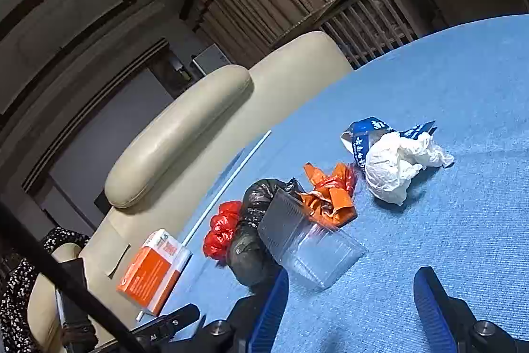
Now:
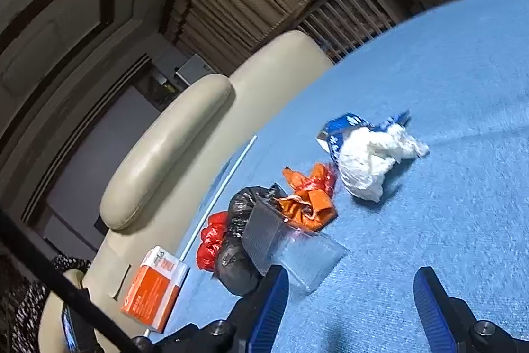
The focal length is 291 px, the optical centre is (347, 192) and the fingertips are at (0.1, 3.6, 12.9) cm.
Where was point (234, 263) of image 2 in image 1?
[248, 252]
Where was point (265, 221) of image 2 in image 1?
[283, 214]
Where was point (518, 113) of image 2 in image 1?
out of view
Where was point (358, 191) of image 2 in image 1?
[383, 193]
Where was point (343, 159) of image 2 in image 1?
[371, 160]
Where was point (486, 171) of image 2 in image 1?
[510, 186]
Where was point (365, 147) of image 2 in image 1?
[395, 151]
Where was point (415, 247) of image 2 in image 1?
[437, 252]
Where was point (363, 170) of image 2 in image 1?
[391, 173]
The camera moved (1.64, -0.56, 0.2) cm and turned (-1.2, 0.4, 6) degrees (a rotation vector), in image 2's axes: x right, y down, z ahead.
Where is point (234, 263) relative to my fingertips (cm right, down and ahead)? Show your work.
Match in image 1: (248, 252)
Lens distortion: too large to triangulate
Depth ≈ 22.8 cm
Right of the camera ≈ -9.5 cm
Down from the camera ≈ 6.0 cm
From the fingertips = (right, down, depth) − fingertips = (-9.5, 6.0, 22.8) − (0.1, 3.6, 12.9) = (-9.6, 2.4, 9.9) cm
Between the fingers? no
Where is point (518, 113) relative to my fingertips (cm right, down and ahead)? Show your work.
Match in image 1: out of view, so can't triangulate
Depth ≈ 17.2 cm
Right of the camera ≈ 12.0 cm
Down from the camera ≈ -5.5 cm
From the fingertips = (right, down, depth) − fingertips = (12.0, -5.5, 17.2) − (0.1, 3.6, 12.9) = (11.9, -9.1, 4.3) cm
Between the fingers? no
